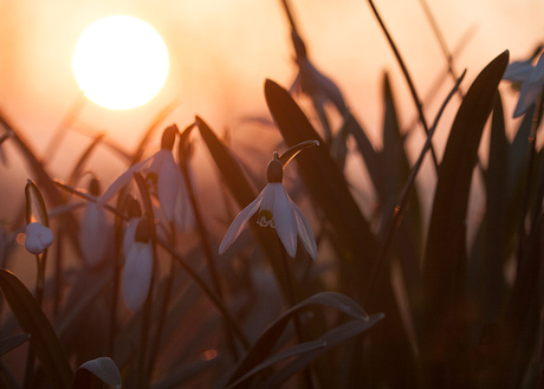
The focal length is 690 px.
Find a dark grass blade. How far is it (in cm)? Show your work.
Location: (453, 222)
Edge pixels: (432, 381), (500, 54)
Apparent size = √((500 − 432)² + (381 − 54)²) = 334 px
Actual size ≈ 9.5 cm
Distance from the camera = focal length × actual size ÷ apparent size = 690 × 9.5 ÷ 334 = 19.6 cm
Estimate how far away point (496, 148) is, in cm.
20.8
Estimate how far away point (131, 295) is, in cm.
18.3
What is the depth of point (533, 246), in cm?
19.7
